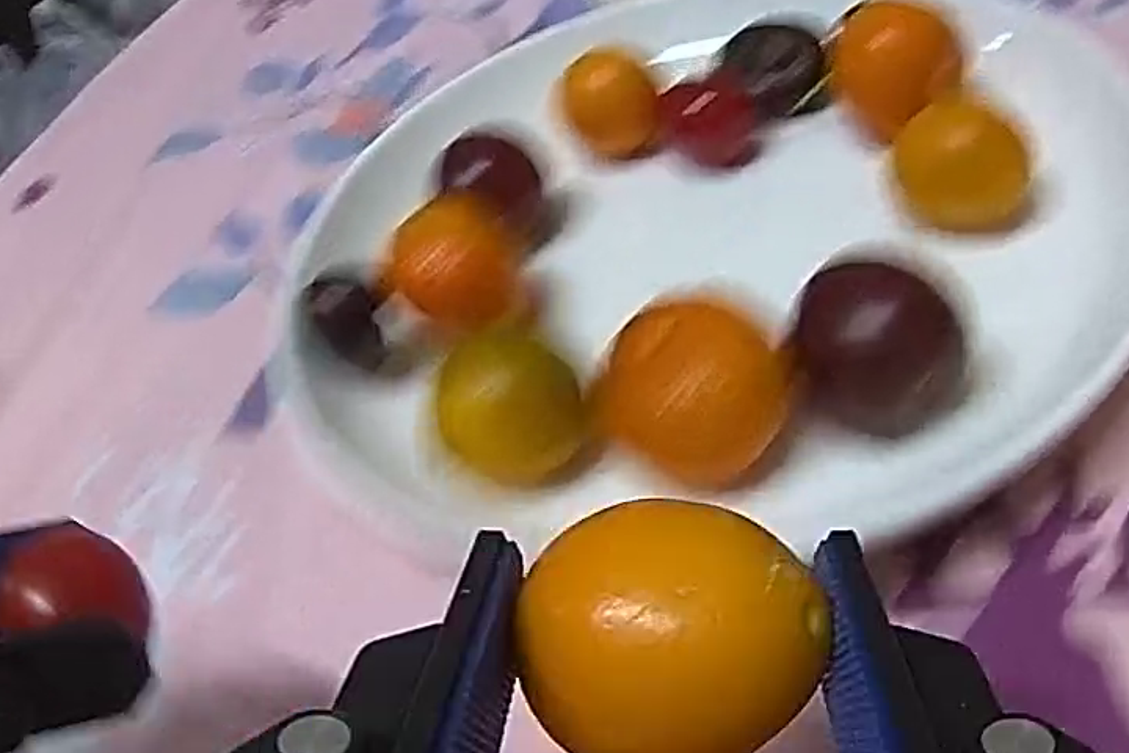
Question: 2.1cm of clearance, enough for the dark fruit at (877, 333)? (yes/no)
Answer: no

